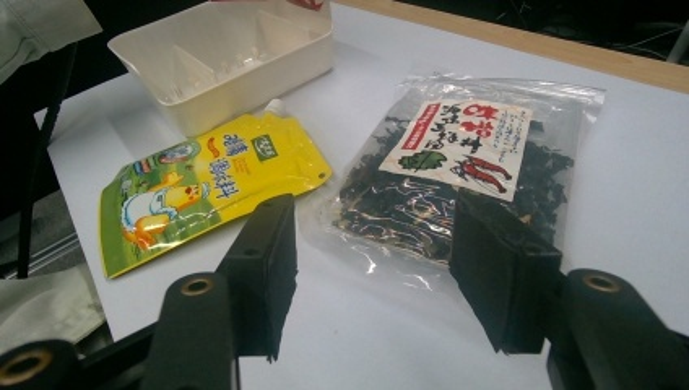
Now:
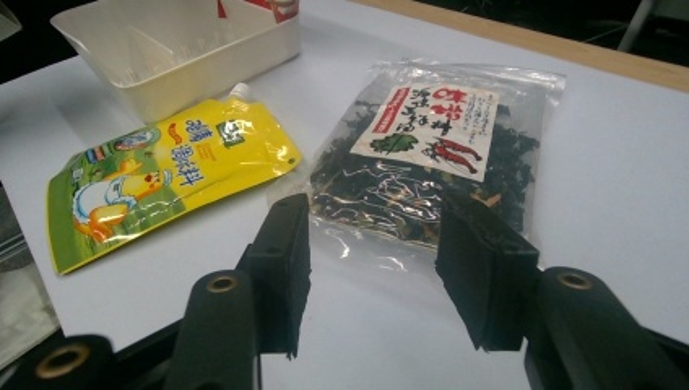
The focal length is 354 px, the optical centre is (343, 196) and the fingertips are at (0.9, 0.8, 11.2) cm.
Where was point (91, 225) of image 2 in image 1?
[137, 233]
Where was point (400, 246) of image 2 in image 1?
[426, 264]
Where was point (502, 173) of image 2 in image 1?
[533, 192]
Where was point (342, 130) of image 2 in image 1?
[371, 146]
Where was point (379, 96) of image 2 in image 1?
[409, 112]
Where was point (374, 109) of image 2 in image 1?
[404, 125]
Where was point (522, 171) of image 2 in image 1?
[554, 191]
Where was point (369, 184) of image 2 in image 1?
[397, 201]
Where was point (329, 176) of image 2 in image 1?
[357, 192]
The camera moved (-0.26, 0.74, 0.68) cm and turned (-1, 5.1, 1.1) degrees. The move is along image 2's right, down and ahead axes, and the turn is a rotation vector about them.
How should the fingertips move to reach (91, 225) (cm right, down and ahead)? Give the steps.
In image 1: (137, 233)
Lens distortion: small
With the camera's turn undone = (137, 233) rotated by (1, -5.1, -1.1) degrees = (94, 233)
Disparity in y = 233 - 225 = 8 px, too small to triangulate
Depth ~ 26.5 cm
Right of the camera = (x - centre x) * depth / focal length = (91 - 343) * 26.5 / 354 = -18.9 cm
Down from the camera = (y - centre y) * depth / focal length = (225 - 196) * 26.5 / 354 = 2.2 cm
From the fingertips = (right, down, depth) - fingertips = (-18.9, 2.2, 26.5) - (0.9, 0.8, 11.2) = (-19.8, 1.4, 15.3) cm
Would closing now pinch that exact spot? no
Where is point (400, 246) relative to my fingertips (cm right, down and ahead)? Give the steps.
In image 1: (426, 264)
Lens distortion: small
With the camera's turn undone = (426, 264) rotated by (1, -5.1, -1.1) degrees = (394, 255)
Disparity in y = 255 - 246 = 9 px, too small to triangulate
Depth ~ 23.2 cm
Right of the camera = (x - centre x) * depth / focal length = (400 - 343) * 23.2 / 354 = 3.7 cm
Down from the camera = (y - centre y) * depth / focal length = (246 - 196) * 23.2 / 354 = 3.3 cm
From the fingertips = (right, down, depth) - fingertips = (3.7, 3.3, 23.2) - (0.9, 0.8, 11.2) = (2.8, 2.5, 12.0) cm
Would closing now pinch that exact spot? no
